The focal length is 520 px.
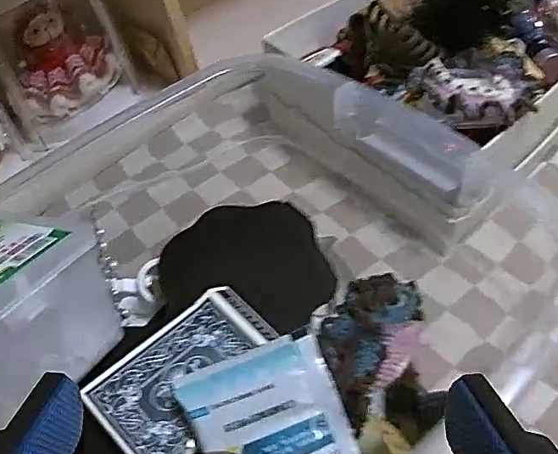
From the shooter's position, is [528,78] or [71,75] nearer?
[528,78]

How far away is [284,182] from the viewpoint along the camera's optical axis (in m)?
0.536

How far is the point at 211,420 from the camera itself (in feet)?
0.687

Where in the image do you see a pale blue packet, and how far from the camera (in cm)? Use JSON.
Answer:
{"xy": [279, 437], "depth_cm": 20.9}

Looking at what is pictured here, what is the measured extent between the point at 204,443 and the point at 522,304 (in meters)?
0.309

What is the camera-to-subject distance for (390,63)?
0.467 m

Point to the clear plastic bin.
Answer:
(440, 199)

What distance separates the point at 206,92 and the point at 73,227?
131 mm

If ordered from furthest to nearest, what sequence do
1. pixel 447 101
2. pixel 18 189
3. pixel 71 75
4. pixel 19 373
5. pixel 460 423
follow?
pixel 71 75, pixel 447 101, pixel 18 189, pixel 19 373, pixel 460 423

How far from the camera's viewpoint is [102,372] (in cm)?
24.2

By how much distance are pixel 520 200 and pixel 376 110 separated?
0.098 meters

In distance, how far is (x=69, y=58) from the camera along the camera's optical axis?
0.583m

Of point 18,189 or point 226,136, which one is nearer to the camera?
point 18,189

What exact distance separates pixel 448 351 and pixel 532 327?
220 mm

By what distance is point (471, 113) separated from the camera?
1.267 ft

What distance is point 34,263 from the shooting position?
0.689ft

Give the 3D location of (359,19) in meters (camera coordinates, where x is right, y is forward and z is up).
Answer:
(0.083, 0.508, 0.215)

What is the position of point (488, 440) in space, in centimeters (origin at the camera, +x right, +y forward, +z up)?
(4.1, 9.0, -4.1)

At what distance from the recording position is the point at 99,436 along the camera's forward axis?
22.4cm
